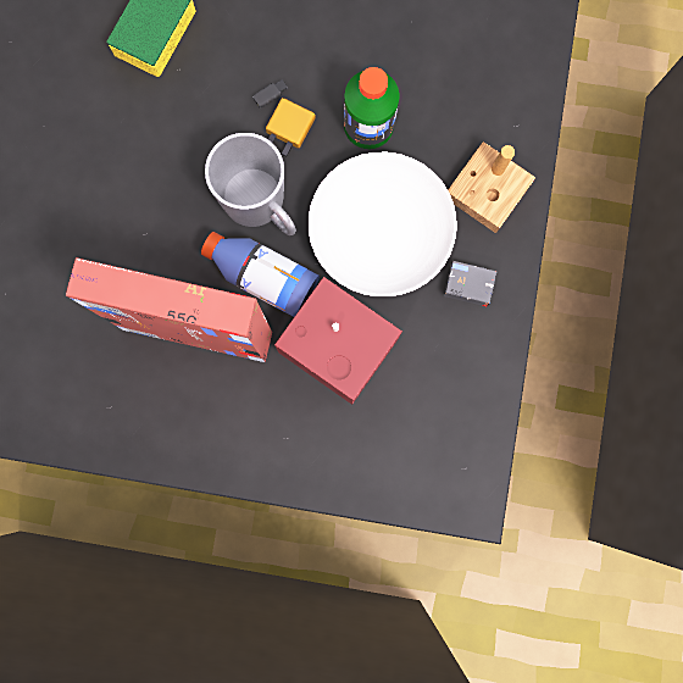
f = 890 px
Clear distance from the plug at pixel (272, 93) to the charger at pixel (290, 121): 8 millimeters
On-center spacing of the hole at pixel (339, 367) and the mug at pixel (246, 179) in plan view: 233 millimeters
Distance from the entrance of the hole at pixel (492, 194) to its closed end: 12 millimeters
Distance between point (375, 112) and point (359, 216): 130 millimeters
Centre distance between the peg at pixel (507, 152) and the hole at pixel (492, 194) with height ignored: 31 millimeters
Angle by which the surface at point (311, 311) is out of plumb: 90 deg
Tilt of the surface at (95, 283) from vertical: 90 deg
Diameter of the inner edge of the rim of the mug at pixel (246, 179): 78 millimeters
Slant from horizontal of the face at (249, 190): 0 deg
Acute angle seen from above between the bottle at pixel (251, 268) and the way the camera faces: 66 deg
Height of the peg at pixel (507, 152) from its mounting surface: 60 millimeters
